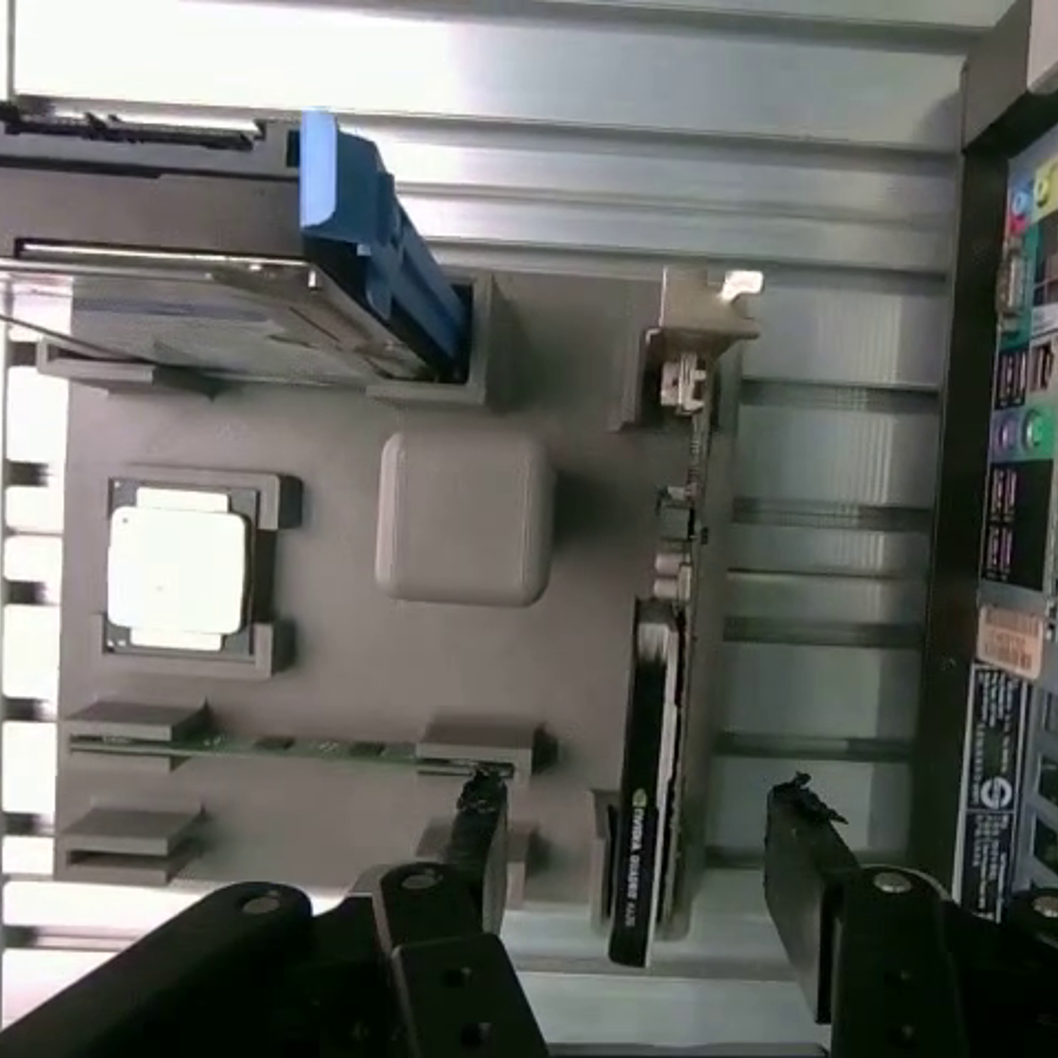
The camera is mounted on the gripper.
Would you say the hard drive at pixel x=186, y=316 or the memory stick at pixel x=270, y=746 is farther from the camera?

memory stick

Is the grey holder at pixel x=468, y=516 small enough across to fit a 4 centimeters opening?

Yes.

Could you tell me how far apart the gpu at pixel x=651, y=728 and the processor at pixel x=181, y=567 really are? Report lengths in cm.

15.7

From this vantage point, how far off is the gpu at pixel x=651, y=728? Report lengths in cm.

21.4

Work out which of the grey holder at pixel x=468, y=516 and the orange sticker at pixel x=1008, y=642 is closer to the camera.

grey holder

